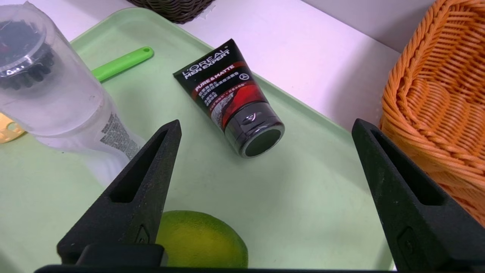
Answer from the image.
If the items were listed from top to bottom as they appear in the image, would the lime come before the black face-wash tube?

No

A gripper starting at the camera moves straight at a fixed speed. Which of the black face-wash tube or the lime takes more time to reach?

The black face-wash tube

